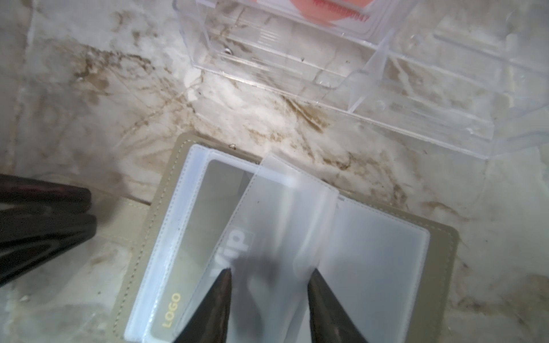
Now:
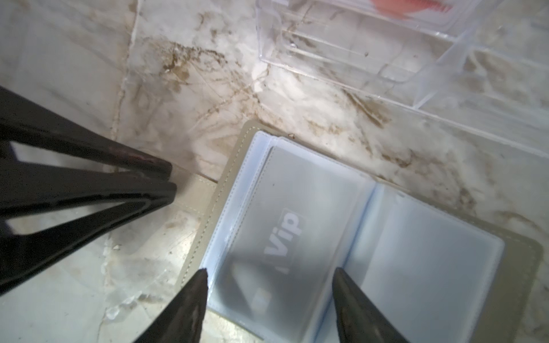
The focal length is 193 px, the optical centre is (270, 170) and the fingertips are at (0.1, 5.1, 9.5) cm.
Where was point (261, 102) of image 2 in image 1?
[196, 112]
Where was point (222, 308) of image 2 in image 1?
out of view
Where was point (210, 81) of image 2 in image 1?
[135, 91]
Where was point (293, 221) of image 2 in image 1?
[238, 238]
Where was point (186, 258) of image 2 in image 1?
[117, 296]
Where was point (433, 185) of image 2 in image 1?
[370, 185]
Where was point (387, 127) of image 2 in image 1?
[327, 132]
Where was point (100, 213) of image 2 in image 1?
out of view
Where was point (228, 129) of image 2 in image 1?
[160, 143]
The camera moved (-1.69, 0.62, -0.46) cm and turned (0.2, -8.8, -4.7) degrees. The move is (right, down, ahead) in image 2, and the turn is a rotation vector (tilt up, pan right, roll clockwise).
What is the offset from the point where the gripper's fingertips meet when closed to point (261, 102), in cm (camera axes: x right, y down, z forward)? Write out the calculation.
Match in image 1: (196, 112)
Lens distortion: small
Corrected for the turn = (196, 112) rotated by (-0.2, 8.8, 4.7) degrees = (233, 111)
Parallax in x = 233 − 261 = -28 px
Pixels from centre = 233 − 270 = -37 px
Depth = (focal length × move right − pixels from centre × move ahead) ÷ parallax = (193 × (-1.69) − (-37) × (-0.46)) ÷ (-28) = (-326.17 − 17.02) ÷ (-28) = -343.19 ÷ (-28) = 12.3 cm
Right of the camera ≈ -0.6 cm
Down from the camera ≈ -4.0 cm
From the fingertips = (right, down, depth) − fingertips = (-0.6, -4.0, 12.3) − (0.1, 5.1, 9.5) = (-0.7, -9.1, 2.8) cm
Between the fingers? no
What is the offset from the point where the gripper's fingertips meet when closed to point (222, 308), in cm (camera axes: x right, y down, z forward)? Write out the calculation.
Match in image 1: out of view, so can't triangulate
Estimated depth ≈ 11.1 cm
Right of the camera ≈ -2.8 cm
Down from the camera ≈ 7.5 cm
From the fingertips = (right, down, depth) − fingertips = (-2.8, 7.5, 11.1) − (0.1, 5.1, 9.5) = (-2.9, 2.4, 1.6) cm
Between the fingers? no
